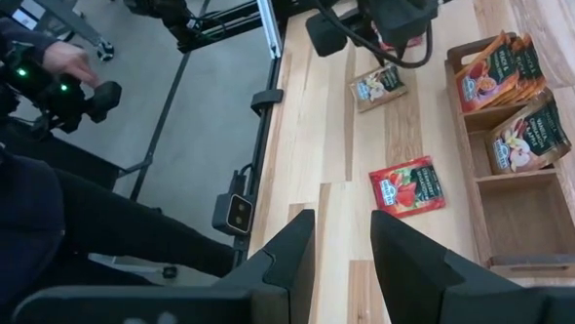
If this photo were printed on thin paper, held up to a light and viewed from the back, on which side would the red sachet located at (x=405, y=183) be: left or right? left
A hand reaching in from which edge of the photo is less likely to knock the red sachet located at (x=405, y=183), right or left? left
